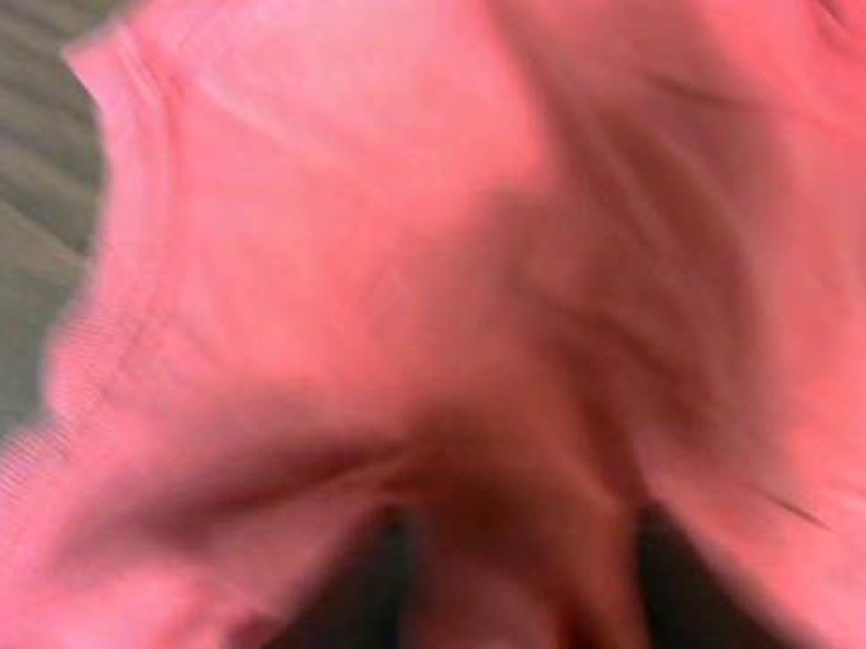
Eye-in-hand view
Operator: Should the end effector go left or right so it's aligned with the red fabric @ (x=320, y=125)?
Robot: left
Operator: Along the tool's pointing axis, how far past the tip is the red fabric @ (x=320, y=125) (meters)?
Robot: 0.099 m
Operator: To point directly at the red fabric @ (x=320, y=125), which way does the arm need to shift in the wrist camera view, upward or downward?
Robot: up
